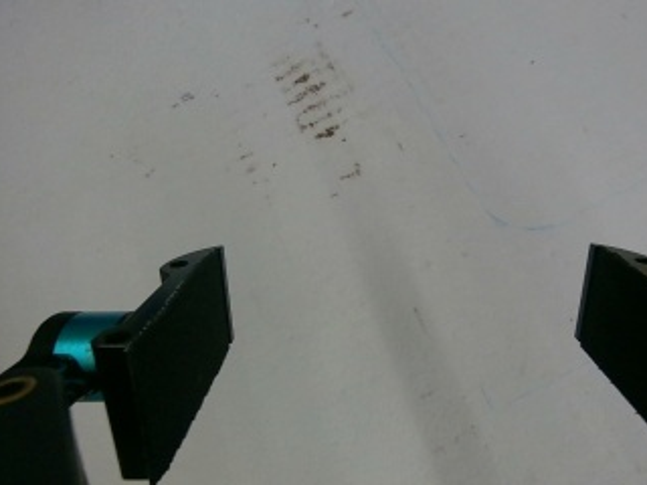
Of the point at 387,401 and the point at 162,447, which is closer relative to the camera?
the point at 162,447

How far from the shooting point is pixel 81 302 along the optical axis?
0.276 m

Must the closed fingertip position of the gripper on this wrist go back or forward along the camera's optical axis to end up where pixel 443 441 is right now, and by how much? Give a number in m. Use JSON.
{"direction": "forward", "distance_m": 0.110}

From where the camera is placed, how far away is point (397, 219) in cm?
25.9

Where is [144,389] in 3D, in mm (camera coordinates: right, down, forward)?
(-26, 22, 67)

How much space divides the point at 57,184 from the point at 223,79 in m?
0.130

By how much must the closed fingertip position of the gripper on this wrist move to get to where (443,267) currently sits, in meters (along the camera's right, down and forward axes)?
(0.051, 0.008, 0.135)

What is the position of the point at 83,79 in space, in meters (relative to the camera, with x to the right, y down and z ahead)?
(-0.171, -0.117, 0.327)

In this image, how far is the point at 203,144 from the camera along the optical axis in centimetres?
29.5

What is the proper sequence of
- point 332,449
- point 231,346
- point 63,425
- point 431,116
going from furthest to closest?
1. point 431,116
2. point 231,346
3. point 332,449
4. point 63,425

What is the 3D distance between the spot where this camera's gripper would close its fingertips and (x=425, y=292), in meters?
0.140

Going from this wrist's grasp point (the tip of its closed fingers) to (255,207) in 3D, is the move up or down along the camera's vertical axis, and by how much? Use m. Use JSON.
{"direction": "up", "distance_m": 0.028}

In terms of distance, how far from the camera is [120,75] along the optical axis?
1.057 feet

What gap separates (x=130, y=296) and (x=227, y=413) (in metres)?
0.092

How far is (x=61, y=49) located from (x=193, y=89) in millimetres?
114

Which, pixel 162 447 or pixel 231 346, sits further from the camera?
pixel 231 346

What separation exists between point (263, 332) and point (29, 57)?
27.8 cm

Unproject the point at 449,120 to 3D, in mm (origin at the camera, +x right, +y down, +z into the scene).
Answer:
(80, -77, 272)

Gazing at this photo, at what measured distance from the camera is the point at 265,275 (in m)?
0.262

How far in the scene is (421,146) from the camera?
0.270m

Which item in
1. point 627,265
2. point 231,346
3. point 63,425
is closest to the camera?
point 63,425

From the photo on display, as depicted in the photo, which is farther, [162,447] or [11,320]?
[11,320]

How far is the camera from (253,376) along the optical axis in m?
0.246

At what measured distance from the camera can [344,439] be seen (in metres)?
0.229

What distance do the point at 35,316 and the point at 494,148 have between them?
297 millimetres

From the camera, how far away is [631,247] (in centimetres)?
23.2

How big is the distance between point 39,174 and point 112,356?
0.982ft
